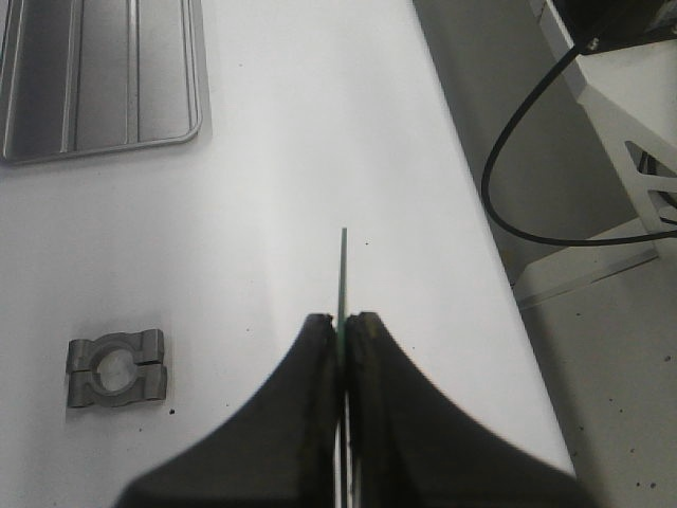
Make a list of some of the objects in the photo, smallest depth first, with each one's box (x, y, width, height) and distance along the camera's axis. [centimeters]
- gray metal clamp: [67, 329, 100, 78]; 29.2 cm
- gray plastic tray: [0, 0, 201, 162]; 39.6 cm

